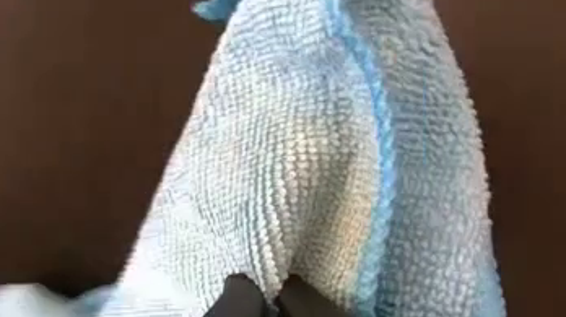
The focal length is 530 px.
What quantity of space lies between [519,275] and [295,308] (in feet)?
0.326

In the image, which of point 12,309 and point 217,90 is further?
point 12,309

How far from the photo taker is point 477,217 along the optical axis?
4.31 inches

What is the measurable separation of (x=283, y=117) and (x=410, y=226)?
0.032m

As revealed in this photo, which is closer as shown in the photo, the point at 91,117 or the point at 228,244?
the point at 228,244

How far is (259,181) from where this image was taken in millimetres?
101

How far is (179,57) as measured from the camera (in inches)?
6.22

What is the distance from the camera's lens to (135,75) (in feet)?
0.525

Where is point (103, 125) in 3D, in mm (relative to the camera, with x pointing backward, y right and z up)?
(-164, -57, 10)

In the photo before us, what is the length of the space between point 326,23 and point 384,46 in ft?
0.041

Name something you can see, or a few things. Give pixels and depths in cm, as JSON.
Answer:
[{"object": "turquoise-blue microfiber towel", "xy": [345, 184], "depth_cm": 10.4}]

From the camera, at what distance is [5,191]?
0.560ft

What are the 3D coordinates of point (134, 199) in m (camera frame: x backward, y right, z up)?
(-0.167, -0.049, -0.013)

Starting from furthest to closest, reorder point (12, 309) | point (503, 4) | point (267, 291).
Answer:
point (12, 309) > point (503, 4) > point (267, 291)

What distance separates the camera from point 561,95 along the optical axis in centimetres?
15.1

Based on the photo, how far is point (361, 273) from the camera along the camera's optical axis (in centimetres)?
9.9

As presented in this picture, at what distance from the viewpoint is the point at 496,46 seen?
150 mm

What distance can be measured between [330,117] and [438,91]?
0.076 ft
